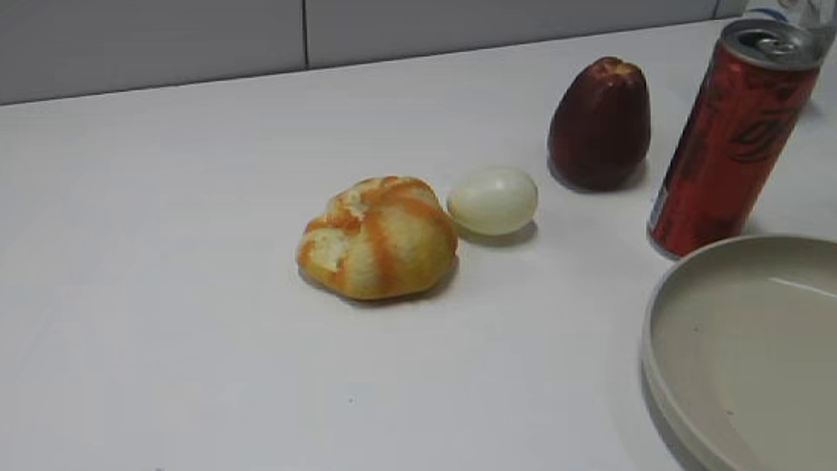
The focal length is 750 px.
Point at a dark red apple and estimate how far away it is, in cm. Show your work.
Pixel: (601, 121)
Opposite edges: (557, 108), (647, 138)
Apparent size = √((647 − 557)² + (138 − 108)²) = 95 px
Real size ≈ 6.6 cm
Depth = focal length × real size / apparent size = 750 × 6.6 / 95 = 52.1 cm
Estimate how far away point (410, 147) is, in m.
0.604
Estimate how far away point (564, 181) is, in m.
0.571
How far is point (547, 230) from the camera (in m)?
0.530
